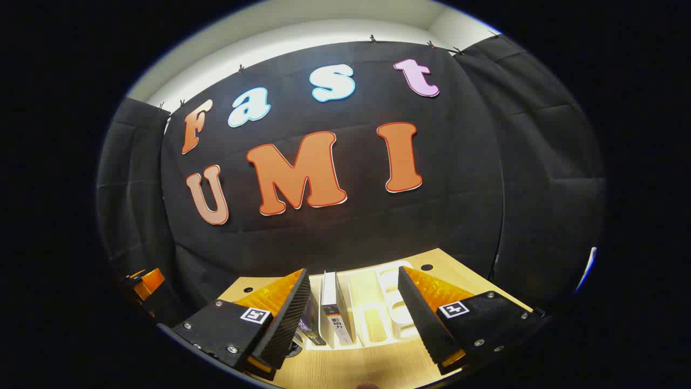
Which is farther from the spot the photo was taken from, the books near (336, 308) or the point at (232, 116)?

the point at (232, 116)

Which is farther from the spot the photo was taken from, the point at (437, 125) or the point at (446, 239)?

the point at (446, 239)

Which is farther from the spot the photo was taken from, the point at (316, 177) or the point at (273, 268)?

the point at (273, 268)

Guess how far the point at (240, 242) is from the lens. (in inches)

27.3 inches

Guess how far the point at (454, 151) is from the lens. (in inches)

25.5 inches

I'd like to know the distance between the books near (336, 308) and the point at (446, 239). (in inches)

28.0 inches

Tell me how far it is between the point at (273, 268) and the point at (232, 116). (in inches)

32.9 inches

